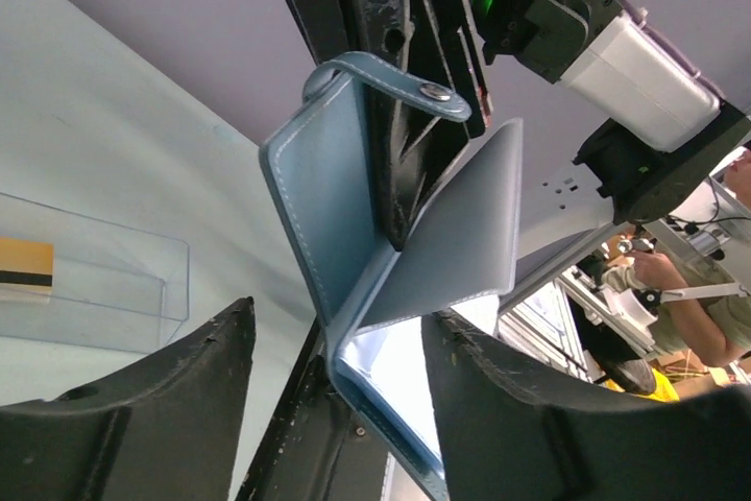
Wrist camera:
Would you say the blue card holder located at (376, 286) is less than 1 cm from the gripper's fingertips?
No.
